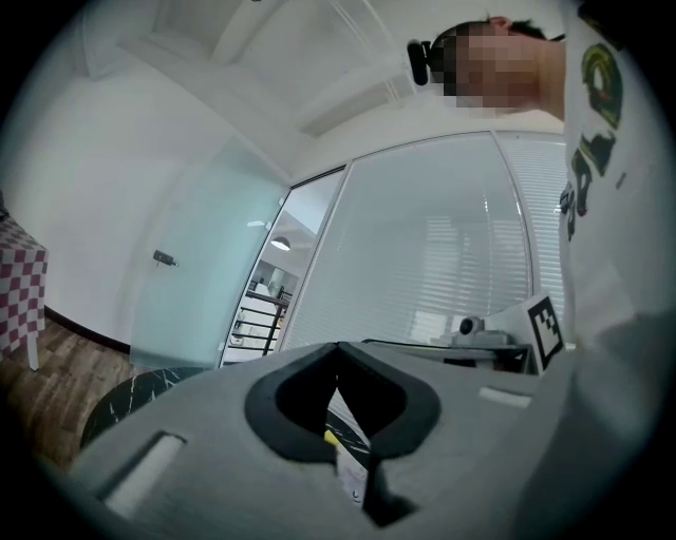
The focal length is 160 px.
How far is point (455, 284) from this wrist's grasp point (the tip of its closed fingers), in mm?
677

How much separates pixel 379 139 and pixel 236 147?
1461 millimetres

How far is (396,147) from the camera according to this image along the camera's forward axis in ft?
3.611

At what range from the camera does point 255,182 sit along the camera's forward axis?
1.477 m

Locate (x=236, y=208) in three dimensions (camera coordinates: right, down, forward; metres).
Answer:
(-0.998, -0.573, 1.365)

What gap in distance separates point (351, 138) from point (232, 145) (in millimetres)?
1361

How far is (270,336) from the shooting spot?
2.037 meters

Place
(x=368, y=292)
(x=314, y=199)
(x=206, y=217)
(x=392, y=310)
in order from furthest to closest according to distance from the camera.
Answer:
(x=314, y=199), (x=206, y=217), (x=368, y=292), (x=392, y=310)

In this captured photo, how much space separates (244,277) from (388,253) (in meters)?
1.414

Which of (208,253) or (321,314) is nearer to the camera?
(321,314)

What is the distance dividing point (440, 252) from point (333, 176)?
1.328 m

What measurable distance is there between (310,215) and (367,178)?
3.993ft

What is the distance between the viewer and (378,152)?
120.1 centimetres

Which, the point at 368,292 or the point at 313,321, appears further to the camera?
the point at 313,321

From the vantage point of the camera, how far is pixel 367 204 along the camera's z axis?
1.059 meters

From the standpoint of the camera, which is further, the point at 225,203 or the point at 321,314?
the point at 225,203

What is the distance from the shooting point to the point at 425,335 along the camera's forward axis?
1.878 ft

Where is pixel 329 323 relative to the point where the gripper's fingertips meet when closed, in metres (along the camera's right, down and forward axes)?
(-0.055, 0.264, 0.744)

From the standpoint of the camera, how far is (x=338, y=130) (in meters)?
2.013

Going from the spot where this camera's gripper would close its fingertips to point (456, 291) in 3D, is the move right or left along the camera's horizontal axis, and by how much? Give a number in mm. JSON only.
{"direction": "right", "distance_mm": 485}

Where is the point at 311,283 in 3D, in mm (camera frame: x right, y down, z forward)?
(-178, 114, 1058)

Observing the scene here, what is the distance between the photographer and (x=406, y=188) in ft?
3.002

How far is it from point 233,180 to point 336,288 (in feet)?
4.793

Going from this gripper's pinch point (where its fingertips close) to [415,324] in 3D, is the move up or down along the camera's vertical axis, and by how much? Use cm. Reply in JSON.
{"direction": "down", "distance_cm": 19.3}

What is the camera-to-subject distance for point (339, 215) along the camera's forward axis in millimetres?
1174

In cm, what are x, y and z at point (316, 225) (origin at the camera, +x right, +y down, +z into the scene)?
(-31.1, -60.7, 228.7)

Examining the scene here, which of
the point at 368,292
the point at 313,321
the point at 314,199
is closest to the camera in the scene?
the point at 368,292
